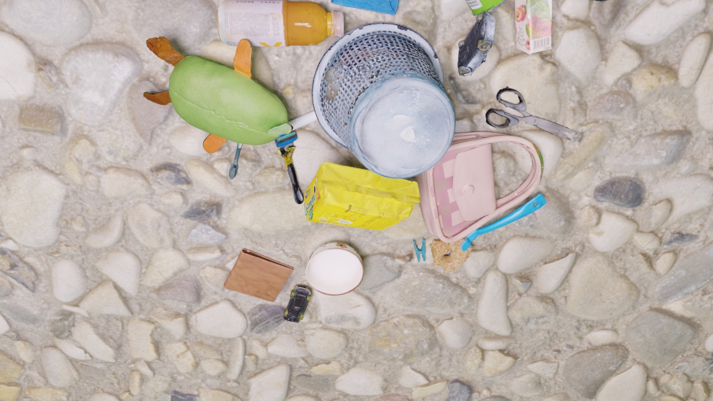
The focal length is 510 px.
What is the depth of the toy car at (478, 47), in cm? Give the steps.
Edge pixels: (495, 20), (458, 72)
Actual size across the line of sight: about 9.9 cm
Size in pixels = sqrt((495 - 458)^2 + (72 - 20)^2) = 64 px
Depth = focal length * actual size / size in pixels = 510 * 9.9 / 64 = 78.9 cm
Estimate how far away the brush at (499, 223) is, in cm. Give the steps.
Edge pixels: (432, 254), (546, 202)
Actual size across the line of sight: about 24.4 cm
Size in pixels = sqrt((546 - 432)^2 + (254 - 202)^2) = 125 px
Depth = focal length * actual size / size in pixels = 510 * 24.4 / 125 = 99.6 cm
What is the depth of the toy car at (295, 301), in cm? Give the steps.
Edge pixels: (304, 285), (291, 321)
Actual size across the line of sight: about 8.0 cm
Size in pixels = sqrt((304 - 291)^2 + (321 - 285)^2) = 38 px
Depth = focal length * actual size / size in pixels = 510 * 8.0 / 38 = 107.4 cm
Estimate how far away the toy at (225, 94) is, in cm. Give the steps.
Edge pixels: (144, 96), (278, 97)
Actual size across the line of sight: about 21.4 cm
Size in pixels = sqrt((278 - 144)^2 + (97 - 96)^2) = 134 px
Depth = focal length * actual size / size in pixels = 510 * 21.4 / 134 = 81.4 cm
